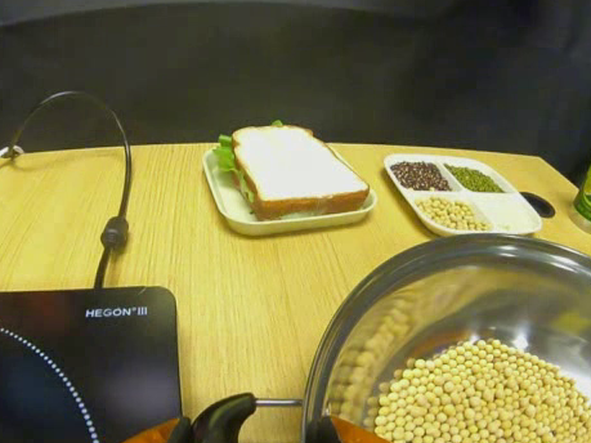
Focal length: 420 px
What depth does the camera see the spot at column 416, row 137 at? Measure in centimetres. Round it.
Maybe 61 centimetres.
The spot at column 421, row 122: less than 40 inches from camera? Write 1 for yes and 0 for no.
1
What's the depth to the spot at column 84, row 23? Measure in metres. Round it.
About 0.39 metres.
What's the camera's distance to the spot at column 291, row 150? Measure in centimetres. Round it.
The depth is 37 centimetres.
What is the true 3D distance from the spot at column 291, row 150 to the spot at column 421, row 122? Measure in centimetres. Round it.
My estimate is 32 centimetres.
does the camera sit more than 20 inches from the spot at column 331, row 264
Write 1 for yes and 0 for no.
0
